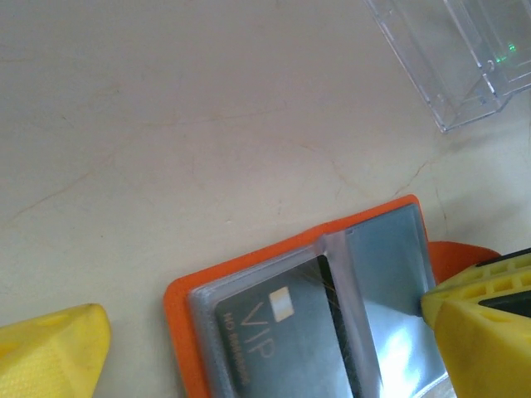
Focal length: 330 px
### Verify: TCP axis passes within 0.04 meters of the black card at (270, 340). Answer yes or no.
Yes.

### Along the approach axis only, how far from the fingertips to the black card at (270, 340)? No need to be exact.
0.02 meters.

